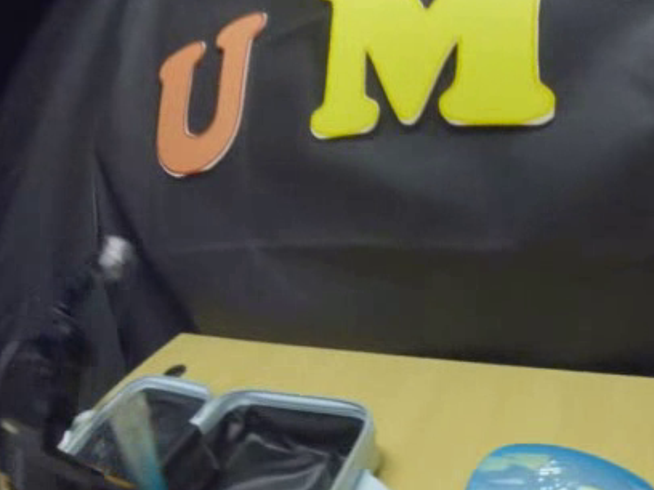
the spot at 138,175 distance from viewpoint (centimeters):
106
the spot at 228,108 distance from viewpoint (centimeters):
91
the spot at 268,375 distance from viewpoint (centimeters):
84
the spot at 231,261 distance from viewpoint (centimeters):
97
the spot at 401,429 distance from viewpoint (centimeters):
62
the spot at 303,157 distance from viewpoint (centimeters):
84
